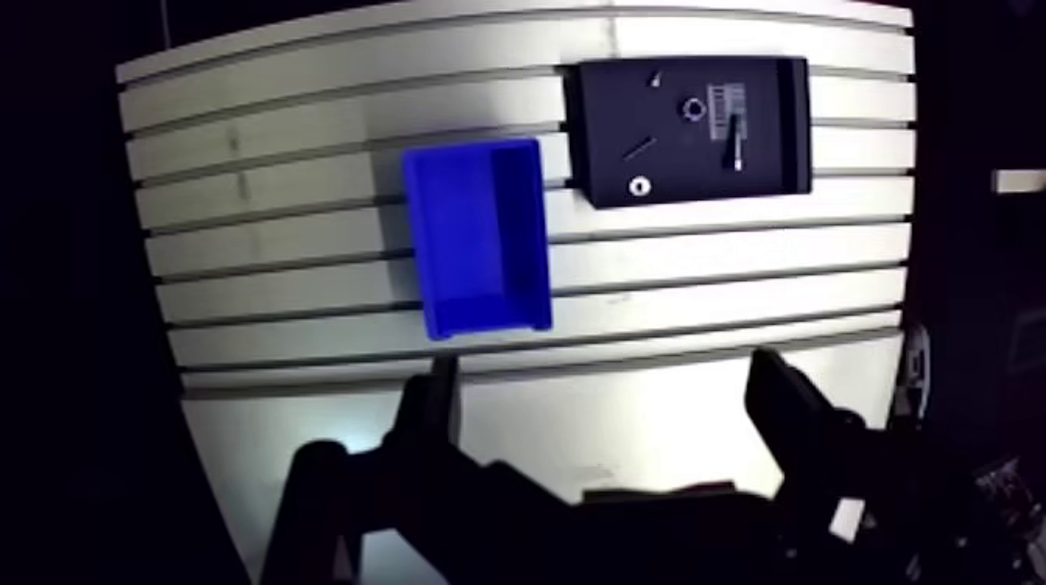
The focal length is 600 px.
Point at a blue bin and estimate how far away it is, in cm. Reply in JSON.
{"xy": [477, 234], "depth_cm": 52.5}
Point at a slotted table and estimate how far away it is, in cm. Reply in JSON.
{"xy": [280, 249], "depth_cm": 52.7}
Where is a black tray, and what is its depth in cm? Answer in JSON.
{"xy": [791, 111], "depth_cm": 47.1}
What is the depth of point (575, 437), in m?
0.588
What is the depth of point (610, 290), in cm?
55.3
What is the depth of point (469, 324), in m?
0.514
